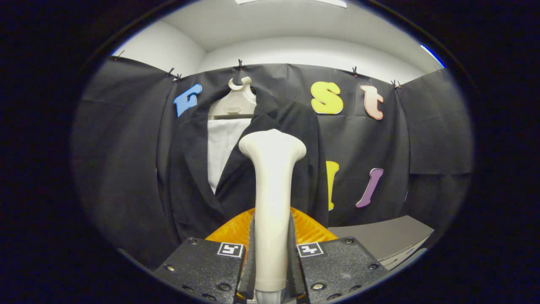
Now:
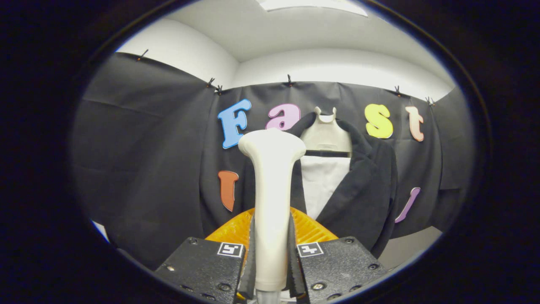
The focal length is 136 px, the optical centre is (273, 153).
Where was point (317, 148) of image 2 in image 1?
[224, 112]
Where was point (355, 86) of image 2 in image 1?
[305, 67]
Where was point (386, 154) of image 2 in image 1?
[300, 116]
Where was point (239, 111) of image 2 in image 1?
[191, 95]
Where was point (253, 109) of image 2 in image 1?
[203, 93]
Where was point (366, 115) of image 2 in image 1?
[312, 91]
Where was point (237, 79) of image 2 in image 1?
[200, 68]
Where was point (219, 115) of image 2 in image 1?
[175, 101]
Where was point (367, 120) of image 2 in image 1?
[313, 97]
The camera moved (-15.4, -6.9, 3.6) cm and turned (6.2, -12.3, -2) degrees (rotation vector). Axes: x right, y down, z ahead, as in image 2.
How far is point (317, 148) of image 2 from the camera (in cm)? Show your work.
In image 1: (224, 112)
Lens distortion: too large to triangulate
Depth by eye: about 30.4 cm
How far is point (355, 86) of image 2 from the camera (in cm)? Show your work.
In image 1: (305, 67)
Lens distortion: too large to triangulate
Depth by eye: about 68.1 cm
